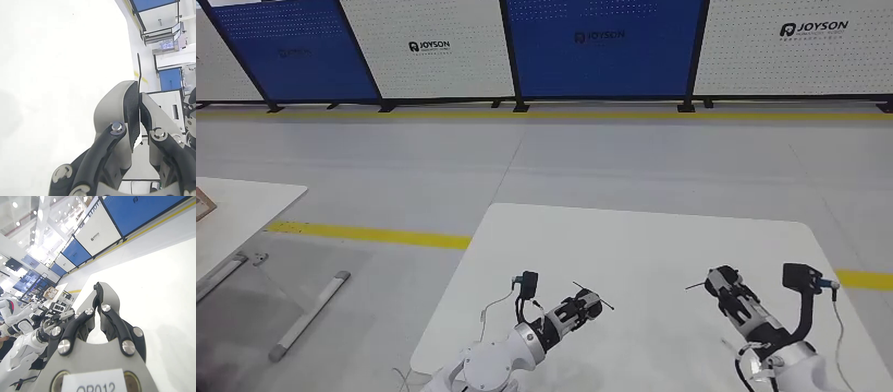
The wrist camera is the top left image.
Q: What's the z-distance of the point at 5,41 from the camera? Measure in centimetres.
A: About 21.9 centimetres from the camera.
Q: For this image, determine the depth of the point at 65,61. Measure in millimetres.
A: Roughly 311 millimetres.
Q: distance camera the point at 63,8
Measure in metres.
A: About 0.321 metres.
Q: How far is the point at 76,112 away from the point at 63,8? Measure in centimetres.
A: Roughly 20.2 centimetres.
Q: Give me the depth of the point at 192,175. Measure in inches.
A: That's 2.5 inches.
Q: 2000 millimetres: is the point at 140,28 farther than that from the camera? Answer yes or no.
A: yes
